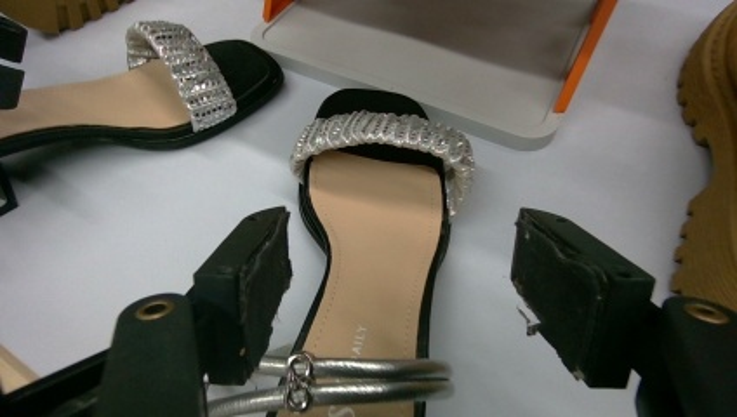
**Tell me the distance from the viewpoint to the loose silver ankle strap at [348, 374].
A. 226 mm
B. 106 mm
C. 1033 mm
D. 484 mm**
B. 106 mm

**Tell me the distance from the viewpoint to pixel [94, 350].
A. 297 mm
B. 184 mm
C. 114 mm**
B. 184 mm

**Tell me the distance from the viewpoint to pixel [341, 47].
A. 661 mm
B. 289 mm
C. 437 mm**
B. 289 mm

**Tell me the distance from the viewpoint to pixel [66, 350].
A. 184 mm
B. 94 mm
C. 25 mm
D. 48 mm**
A. 184 mm

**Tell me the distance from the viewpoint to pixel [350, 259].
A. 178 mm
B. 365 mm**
A. 178 mm

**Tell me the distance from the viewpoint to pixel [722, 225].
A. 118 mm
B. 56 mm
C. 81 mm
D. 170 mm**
D. 170 mm

